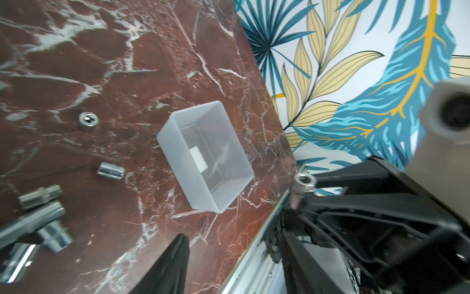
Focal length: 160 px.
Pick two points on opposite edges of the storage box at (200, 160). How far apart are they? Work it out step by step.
Physical size ≈ 12.1 cm
Edges: (174, 173), (239, 142)
Apparent size = √((239 - 174)² + (173 - 142)²) = 72 px
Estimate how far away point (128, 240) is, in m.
0.203
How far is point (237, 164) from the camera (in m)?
0.317
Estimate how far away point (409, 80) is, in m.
0.461
